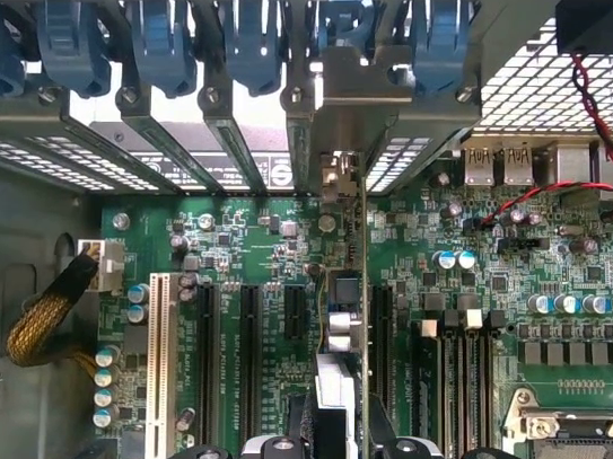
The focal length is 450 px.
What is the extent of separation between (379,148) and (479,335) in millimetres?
117

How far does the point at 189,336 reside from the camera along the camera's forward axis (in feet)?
0.695

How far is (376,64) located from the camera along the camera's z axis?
10.5cm

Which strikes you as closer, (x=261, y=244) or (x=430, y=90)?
(x=430, y=90)

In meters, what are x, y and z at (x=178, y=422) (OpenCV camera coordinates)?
(-0.058, 0.089, 0.199)

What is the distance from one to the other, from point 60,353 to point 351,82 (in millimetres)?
164

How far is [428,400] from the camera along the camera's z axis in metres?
0.206

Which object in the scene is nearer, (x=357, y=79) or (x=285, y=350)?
(x=357, y=79)

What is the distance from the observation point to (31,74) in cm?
10.8

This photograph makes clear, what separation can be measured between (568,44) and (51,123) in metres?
0.120

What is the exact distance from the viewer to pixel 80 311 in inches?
8.06

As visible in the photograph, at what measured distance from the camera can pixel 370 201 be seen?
0.219 metres

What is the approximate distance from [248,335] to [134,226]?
7.8 centimetres

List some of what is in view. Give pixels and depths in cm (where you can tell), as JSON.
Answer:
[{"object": "motherboard", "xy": [231, 249], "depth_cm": 21.7}, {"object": "gpu", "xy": [338, 389]}]

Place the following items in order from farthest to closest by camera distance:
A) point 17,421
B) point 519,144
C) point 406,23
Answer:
point 519,144 → point 17,421 → point 406,23

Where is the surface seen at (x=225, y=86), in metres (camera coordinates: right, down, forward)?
(-0.020, -0.035, 0.109)

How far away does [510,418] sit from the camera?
0.679ft

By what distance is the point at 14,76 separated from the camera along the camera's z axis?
0.102m
